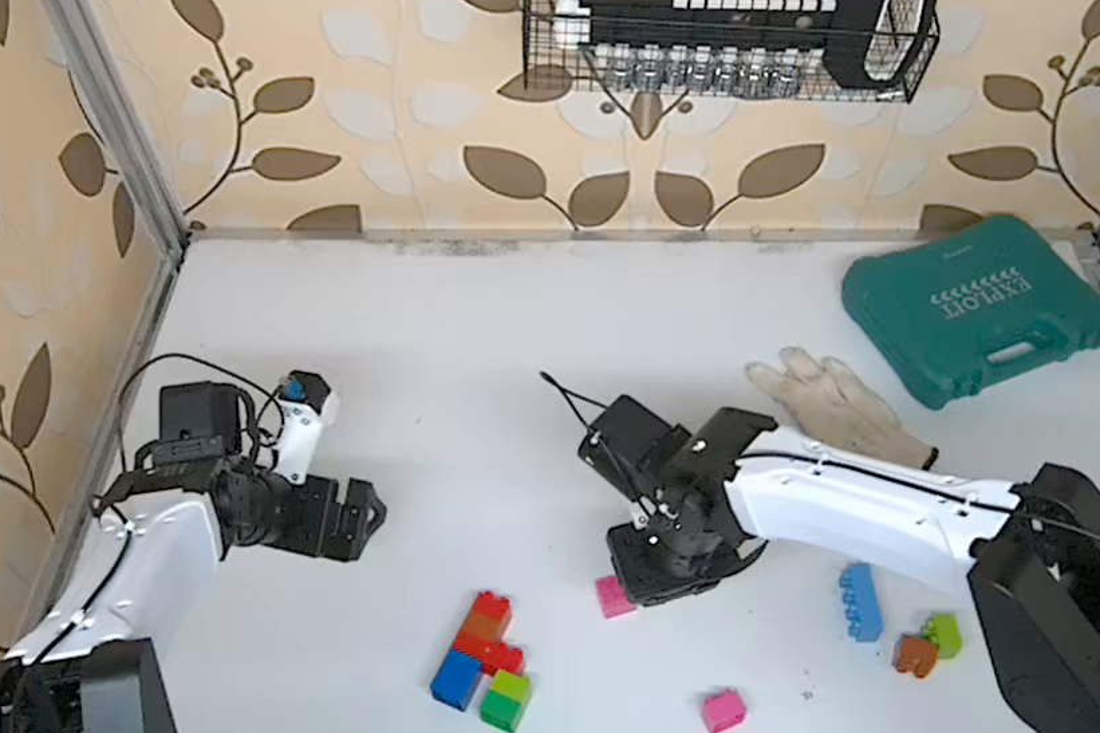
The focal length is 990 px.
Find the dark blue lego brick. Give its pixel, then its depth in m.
(457, 680), 0.879 m
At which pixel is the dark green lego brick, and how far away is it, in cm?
(500, 710), 84.5 cm
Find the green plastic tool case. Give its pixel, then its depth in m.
(954, 307), 1.090 m
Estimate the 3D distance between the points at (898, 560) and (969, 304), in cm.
60.2
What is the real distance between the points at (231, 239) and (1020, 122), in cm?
95.8
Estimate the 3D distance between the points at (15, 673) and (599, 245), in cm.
89.2
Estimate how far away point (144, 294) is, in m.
1.23
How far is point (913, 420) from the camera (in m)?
1.06
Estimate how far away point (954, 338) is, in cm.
107.6
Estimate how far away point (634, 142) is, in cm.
115.2
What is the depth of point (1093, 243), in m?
1.24
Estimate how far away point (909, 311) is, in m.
1.10
